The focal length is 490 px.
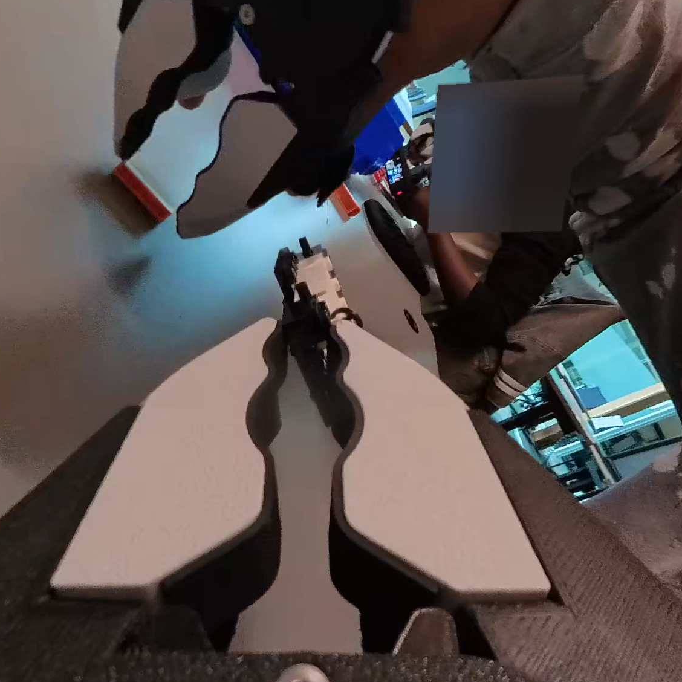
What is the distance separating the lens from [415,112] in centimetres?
212.3

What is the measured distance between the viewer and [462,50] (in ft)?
0.698

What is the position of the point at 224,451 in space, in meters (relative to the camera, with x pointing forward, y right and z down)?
(0.082, -0.020, 0.019)

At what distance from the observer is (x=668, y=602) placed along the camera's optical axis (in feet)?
0.212

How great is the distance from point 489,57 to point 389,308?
1.137 feet

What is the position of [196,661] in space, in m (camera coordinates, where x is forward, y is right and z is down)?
(0.049, -0.015, 0.034)

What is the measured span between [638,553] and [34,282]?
340 millimetres

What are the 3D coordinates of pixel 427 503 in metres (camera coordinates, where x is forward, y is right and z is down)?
(0.075, 0.013, 0.026)

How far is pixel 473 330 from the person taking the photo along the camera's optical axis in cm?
96.4

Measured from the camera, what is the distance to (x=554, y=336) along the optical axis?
0.948 m

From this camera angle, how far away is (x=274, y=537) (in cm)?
7.4

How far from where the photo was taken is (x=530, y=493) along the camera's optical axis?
3.08 inches

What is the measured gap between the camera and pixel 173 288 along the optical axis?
0.754 feet

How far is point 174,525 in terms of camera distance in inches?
2.67
